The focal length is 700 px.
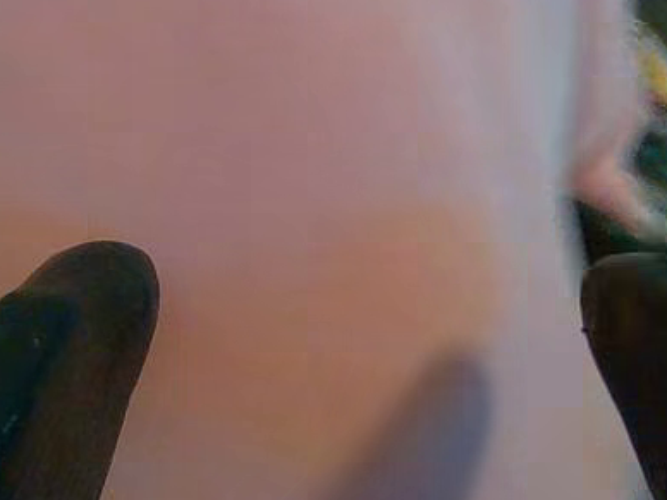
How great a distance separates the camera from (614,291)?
0.326 ft

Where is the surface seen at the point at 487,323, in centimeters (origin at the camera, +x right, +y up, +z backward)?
(2.7, -1.3, -12.6)

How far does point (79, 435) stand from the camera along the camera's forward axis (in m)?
0.07

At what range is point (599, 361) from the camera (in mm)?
106

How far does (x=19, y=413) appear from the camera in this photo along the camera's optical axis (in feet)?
0.21

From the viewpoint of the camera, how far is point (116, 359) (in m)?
0.09

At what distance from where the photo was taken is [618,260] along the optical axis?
0.10 m

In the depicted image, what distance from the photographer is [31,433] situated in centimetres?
6.4

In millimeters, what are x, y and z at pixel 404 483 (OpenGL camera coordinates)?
(12, -39, -118)

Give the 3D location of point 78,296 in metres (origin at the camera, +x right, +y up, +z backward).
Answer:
(-0.029, -0.005, -0.079)

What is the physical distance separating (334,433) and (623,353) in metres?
0.05

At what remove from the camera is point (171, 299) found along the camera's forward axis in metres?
0.11

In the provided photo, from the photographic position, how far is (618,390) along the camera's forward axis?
0.329 ft
